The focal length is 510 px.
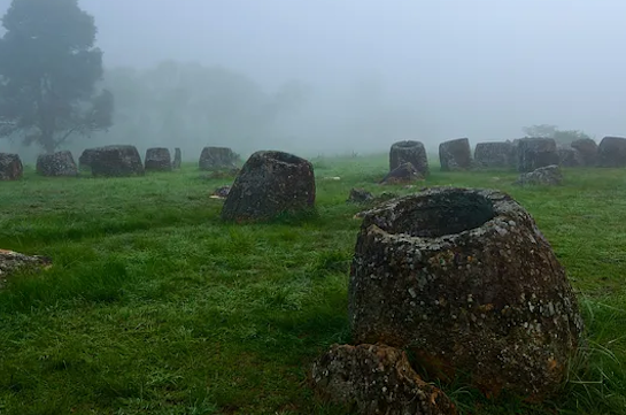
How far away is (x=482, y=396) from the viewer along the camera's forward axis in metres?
3.35

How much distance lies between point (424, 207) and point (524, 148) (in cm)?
1848

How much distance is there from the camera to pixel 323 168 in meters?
23.7

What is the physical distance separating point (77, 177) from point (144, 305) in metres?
16.0

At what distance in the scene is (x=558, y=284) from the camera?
3.63m

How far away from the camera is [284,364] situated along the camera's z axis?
12.5 feet

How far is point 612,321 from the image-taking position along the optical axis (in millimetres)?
4508

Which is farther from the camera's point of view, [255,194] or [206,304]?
[255,194]

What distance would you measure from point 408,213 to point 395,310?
132cm

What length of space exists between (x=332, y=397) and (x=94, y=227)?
258 inches

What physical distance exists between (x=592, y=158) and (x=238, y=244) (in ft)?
69.7

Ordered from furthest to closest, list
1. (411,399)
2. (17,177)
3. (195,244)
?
1. (17,177)
2. (195,244)
3. (411,399)

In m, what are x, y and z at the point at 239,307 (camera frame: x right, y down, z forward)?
(-0.70, 0.94, 4.89)

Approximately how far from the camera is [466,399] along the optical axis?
3.33 meters

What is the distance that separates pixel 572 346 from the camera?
3573 mm

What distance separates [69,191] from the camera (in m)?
13.9

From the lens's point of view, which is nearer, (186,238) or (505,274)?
(505,274)

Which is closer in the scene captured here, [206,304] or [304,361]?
[304,361]

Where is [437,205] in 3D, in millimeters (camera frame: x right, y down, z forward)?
(1155, -22, 4767)

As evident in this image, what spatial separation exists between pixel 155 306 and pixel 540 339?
333 centimetres

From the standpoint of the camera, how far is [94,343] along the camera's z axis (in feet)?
13.5

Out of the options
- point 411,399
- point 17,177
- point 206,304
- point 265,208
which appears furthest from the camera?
point 17,177

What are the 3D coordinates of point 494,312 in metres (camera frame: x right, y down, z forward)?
(1.18, 0.68, 3.36)
